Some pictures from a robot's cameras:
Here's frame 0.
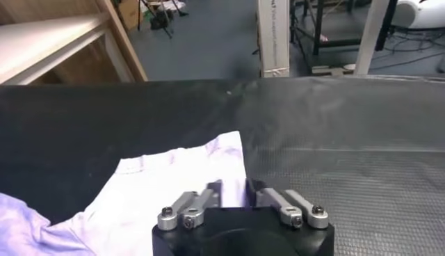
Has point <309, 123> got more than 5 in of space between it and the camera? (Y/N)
Y.

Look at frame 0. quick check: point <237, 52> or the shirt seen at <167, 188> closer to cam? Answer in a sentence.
The nearer one is the shirt seen at <167, 188>.

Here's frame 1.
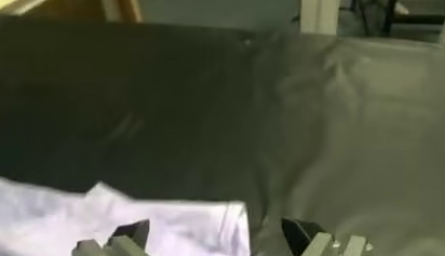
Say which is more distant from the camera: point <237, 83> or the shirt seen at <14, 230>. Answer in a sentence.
It's point <237, 83>.

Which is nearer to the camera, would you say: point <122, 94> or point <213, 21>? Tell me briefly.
Point <122, 94>.

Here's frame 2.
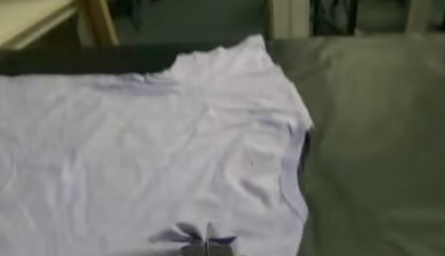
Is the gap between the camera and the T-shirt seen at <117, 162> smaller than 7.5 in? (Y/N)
N.

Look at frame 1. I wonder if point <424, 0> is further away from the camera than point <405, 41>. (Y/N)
Y.

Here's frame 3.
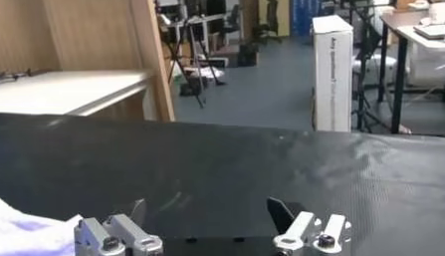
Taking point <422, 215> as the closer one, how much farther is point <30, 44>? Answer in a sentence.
It's 65.7 in deeper.

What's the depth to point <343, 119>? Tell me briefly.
About 46.4 in from the camera.

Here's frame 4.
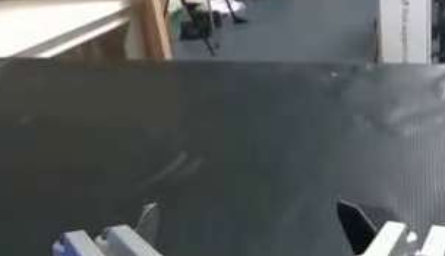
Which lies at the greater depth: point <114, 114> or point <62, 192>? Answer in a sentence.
I think point <114, 114>.

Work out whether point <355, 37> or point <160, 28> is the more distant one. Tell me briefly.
Probably point <355, 37>.

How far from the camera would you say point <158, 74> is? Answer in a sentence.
It's 24.6 in away.

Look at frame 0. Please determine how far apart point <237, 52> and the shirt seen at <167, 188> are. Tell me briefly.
About 88.6 in.

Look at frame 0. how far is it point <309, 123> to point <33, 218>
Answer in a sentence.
It comes to 12.3 in.

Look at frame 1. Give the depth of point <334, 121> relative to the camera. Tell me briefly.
Maybe 15.3 in.

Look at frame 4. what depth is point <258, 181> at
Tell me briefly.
14.4 in or so.

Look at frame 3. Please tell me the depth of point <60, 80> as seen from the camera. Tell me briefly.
Depth: 53.3 in.

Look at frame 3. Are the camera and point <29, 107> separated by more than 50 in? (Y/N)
N.

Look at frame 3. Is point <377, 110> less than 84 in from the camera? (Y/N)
N.

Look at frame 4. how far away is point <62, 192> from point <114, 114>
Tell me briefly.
approx 5.8 in

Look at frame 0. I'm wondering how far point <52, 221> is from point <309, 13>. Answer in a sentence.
They're about 123.1 in apart.

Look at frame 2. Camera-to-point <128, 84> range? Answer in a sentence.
It's about 22.7 in away.

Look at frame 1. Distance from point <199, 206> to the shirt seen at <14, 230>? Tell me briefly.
approx 5.8 in

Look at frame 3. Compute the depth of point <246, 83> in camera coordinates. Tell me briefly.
Estimated at 162.0 in.

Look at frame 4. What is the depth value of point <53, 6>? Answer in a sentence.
The camera is 51.7 in from point <53, 6>.

